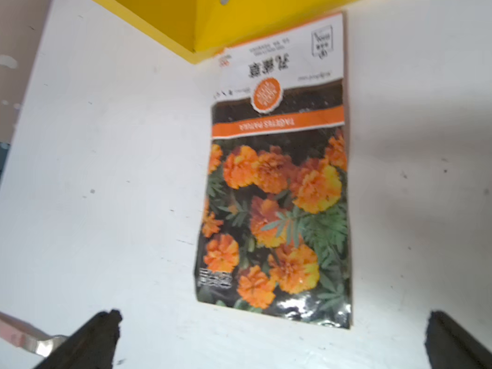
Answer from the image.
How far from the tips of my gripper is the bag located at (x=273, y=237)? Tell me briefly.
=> Roughly 98 mm.
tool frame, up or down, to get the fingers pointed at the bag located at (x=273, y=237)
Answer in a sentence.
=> It's down in the gripper's frame.
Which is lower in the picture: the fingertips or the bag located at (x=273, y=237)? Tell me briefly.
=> The fingertips are lower in the picture.
